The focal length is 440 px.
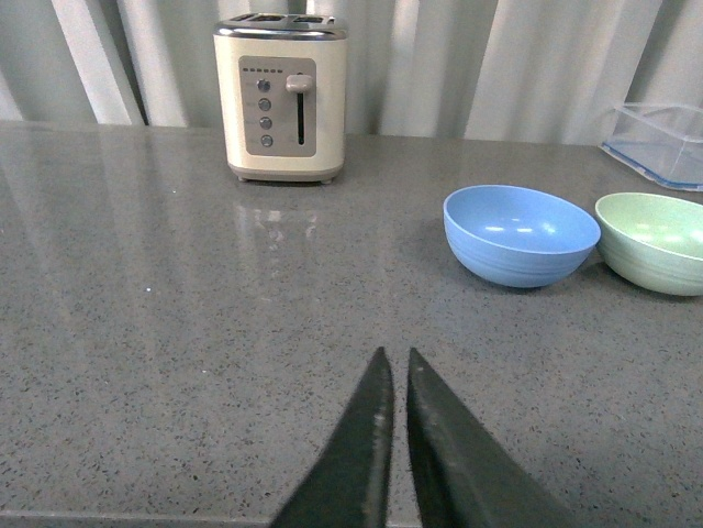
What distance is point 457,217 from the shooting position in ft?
1.382

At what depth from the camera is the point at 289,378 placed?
0.290 meters

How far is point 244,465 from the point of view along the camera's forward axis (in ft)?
0.779

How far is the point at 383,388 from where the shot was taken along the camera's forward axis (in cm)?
9.2

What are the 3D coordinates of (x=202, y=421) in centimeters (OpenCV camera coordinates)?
(-8.8, 9.0, 26.0)

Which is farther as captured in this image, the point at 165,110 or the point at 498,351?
the point at 165,110

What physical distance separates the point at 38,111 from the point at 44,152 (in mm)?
205

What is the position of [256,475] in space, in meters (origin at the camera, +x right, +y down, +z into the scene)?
(-0.051, 0.109, 0.233)

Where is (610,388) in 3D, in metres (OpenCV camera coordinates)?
(0.176, 0.080, 0.295)

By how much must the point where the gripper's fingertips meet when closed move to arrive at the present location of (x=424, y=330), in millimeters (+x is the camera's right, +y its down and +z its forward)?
(47, 24, 235)

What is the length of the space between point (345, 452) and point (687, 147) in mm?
728

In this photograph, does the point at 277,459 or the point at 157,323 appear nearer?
the point at 277,459

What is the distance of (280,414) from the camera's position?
266mm

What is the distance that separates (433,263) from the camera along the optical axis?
41.9cm

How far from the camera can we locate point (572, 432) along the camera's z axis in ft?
0.865

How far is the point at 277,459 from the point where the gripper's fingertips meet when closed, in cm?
17.0

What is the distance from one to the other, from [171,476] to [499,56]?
0.743 metres

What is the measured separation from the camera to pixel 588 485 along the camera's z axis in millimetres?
235

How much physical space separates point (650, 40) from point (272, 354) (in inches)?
31.88

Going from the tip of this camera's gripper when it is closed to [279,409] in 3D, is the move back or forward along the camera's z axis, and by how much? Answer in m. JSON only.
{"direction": "forward", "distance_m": 0.168}

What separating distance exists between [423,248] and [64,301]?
0.322 m

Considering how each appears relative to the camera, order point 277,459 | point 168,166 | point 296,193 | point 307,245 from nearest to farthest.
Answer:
point 277,459 → point 307,245 → point 296,193 → point 168,166

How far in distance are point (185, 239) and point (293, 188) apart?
170 millimetres

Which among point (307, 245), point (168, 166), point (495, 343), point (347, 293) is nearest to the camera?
point (495, 343)

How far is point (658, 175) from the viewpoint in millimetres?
636

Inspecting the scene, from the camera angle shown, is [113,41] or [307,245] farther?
[113,41]

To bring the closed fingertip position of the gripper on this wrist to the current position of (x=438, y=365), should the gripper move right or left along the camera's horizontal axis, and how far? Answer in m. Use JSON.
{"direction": "right", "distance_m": 0.053}
